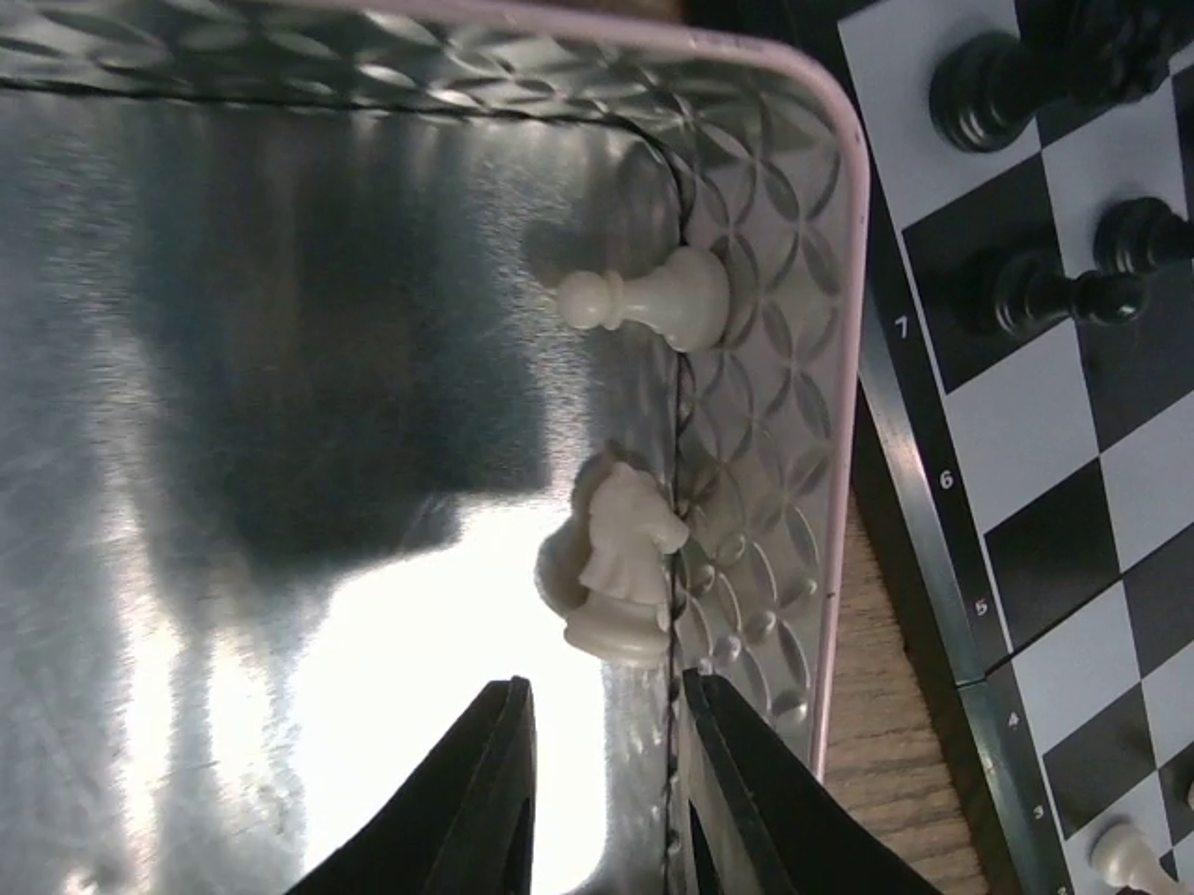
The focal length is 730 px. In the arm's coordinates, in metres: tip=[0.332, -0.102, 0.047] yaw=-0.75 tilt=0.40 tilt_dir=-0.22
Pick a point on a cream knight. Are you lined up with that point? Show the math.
Cream knight: pixel (616, 562)
Going straight down, the gripper lands at: (537, 606)
Error right in the image ≈ 0.014 m
Error up in the image ≈ 0.009 m
Image right, in the arm's axes = (cos(yaw), sin(yaw)) = (cos(-0.75), sin(-0.75)) = (0.732, -0.682)
Image up, in the arm's axes = (-sin(yaw), cos(yaw)) = (0.682, 0.732)
Move = error right · image right + error up · image up = 0.014 · (0.732, -0.682) + 0.009 · (0.682, 0.732) = (0.016, -0.003) m
New position = tip + move = (0.332, -0.102) + (0.016, -0.003) = (0.348, -0.105) m
Distance to move = √(0.016² + (-0.003)²) = 0.016 m
Lined up (within 0.02 m)? 0.016 < 0.02, so yes
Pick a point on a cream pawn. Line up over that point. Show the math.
Cream pawn: pixel (652, 301)
Going straight down, the gripper lands at: (537, 606)
Error right in the image ≈ 0.015 m
Error up in the image ≈ 0.053 m
Image right, in the arm's axes = (cos(yaw), sin(yaw)) = (cos(-0.75), sin(-0.75)) = (0.732, -0.682)
Image up, in the arm's axes = (-sin(yaw), cos(yaw)) = (0.682, 0.732)
Move = error right · image right + error up · image up = 0.015 · (0.732, -0.682) + 0.053 · (0.682, 0.732) = (0.047, 0.029) m
New position = tip + move = (0.332, -0.102) + (0.047, 0.029) = (0.379, -0.073) m
Distance to move = √(0.047² + 0.029²) = 0.055 m
Lined up to begin with (within 0.02 m)? 0.055 ≥ 0.02, so no
